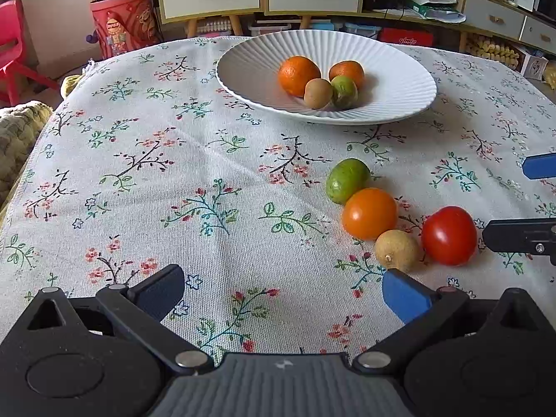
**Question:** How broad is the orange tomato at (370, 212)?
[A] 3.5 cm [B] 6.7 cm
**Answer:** A

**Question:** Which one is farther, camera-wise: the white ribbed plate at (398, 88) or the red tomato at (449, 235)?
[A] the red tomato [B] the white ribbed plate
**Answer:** B

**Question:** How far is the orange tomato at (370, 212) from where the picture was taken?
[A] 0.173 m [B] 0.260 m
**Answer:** A

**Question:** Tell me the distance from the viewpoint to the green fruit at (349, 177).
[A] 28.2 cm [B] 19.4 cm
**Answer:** B

